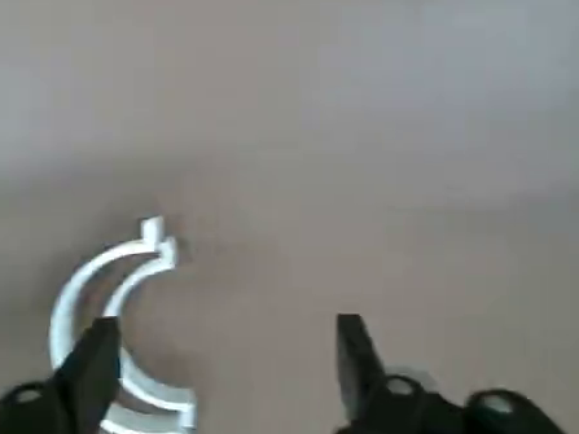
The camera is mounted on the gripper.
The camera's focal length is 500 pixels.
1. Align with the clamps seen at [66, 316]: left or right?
Left
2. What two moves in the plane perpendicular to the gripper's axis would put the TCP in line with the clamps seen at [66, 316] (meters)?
Left by 0.153 meters / down by 0.112 meters
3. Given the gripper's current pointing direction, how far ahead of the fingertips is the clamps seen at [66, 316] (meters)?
About 0.249 meters
